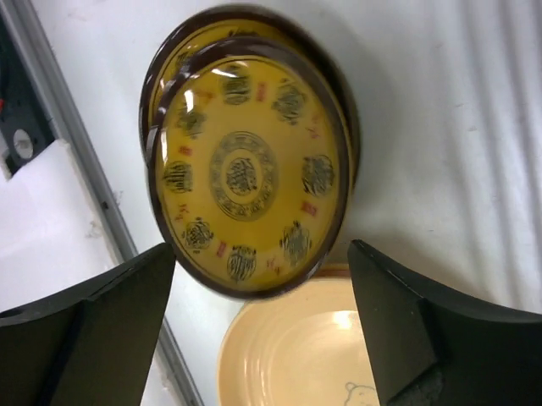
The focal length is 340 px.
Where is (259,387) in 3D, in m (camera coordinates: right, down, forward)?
(-0.009, 0.147, 0.260)

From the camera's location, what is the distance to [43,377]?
0.063 meters

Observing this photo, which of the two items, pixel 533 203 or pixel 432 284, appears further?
pixel 533 203

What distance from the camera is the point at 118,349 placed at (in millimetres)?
92

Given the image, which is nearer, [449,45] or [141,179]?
[449,45]

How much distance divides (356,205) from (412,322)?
11.8cm

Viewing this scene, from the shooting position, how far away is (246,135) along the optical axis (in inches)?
6.39

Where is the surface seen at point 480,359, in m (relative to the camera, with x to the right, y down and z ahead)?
(0.035, 0.026, 0.053)

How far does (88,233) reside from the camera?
325 mm

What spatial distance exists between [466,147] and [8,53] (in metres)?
0.394

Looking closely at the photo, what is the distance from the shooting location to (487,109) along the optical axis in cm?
15.2

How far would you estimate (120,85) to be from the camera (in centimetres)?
26.1

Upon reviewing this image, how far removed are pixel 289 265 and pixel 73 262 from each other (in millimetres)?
288

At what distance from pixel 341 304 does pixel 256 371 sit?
10.1 cm

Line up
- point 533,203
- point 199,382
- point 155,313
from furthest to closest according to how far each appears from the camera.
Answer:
1. point 199,382
2. point 533,203
3. point 155,313

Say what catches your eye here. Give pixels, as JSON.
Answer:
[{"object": "amber-brown patterned plate", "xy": [246, 169]}]

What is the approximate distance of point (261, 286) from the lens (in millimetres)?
166

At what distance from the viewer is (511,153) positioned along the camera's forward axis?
0.151 m
